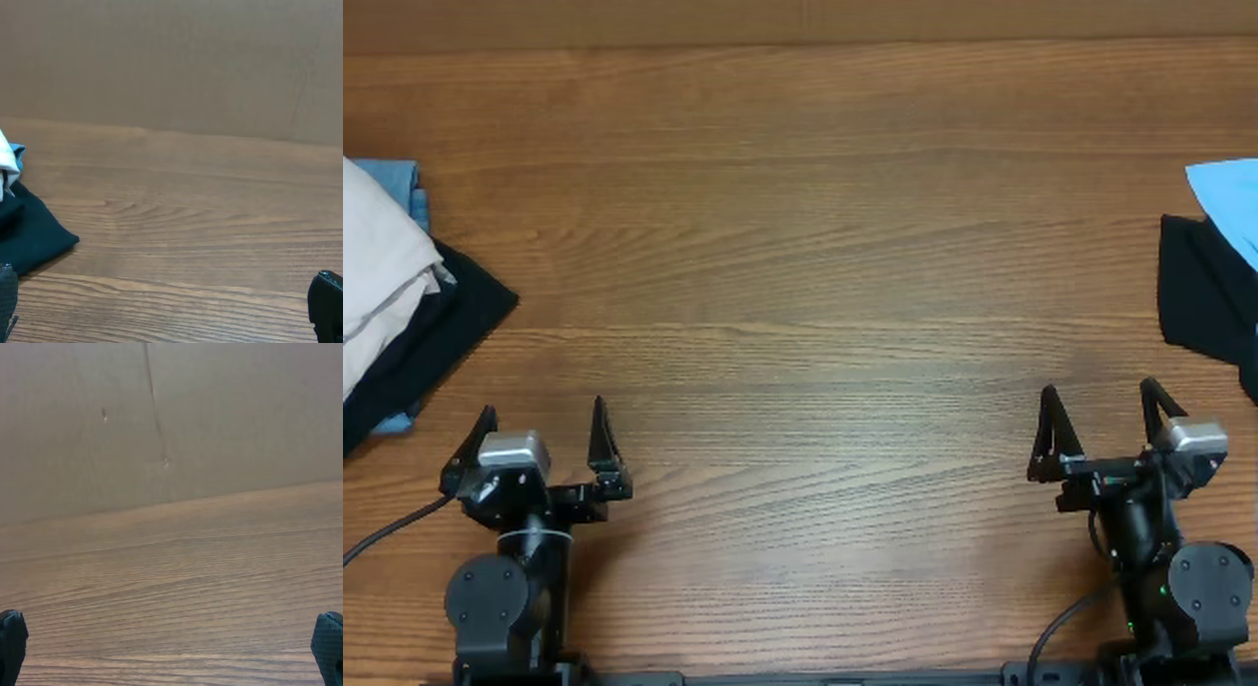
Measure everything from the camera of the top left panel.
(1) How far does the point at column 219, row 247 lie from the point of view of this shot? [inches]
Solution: Approximately 13.6 inches.
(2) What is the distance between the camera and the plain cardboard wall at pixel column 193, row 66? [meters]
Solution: Estimated at 0.561 meters.
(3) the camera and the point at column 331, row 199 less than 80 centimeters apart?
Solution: yes
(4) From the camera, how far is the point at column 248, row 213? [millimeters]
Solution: Approximately 406 millimeters.
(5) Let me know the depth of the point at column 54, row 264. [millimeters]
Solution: Looks like 304 millimeters.
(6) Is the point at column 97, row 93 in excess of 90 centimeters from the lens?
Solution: no
